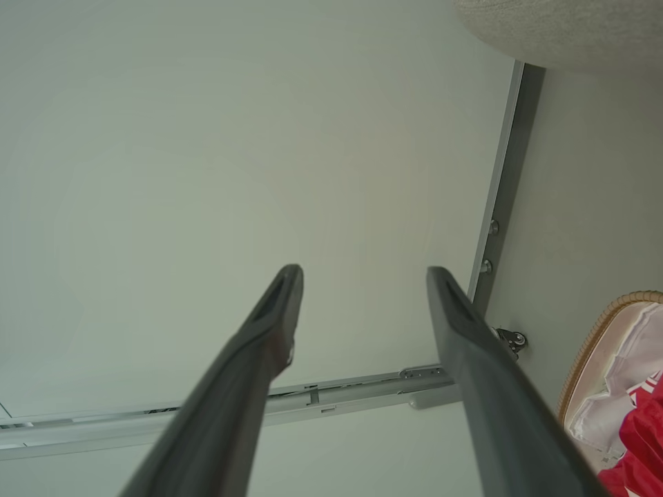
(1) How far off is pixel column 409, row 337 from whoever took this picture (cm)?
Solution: 88.4 cm.
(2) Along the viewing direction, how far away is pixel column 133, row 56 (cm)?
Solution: 52.4 cm.
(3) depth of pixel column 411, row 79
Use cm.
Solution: 58.0 cm.
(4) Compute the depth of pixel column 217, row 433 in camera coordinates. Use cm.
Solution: 6.4 cm.
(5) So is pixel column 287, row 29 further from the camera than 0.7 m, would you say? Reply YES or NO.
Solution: NO.
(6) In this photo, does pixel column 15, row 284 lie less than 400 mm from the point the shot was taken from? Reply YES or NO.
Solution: NO.
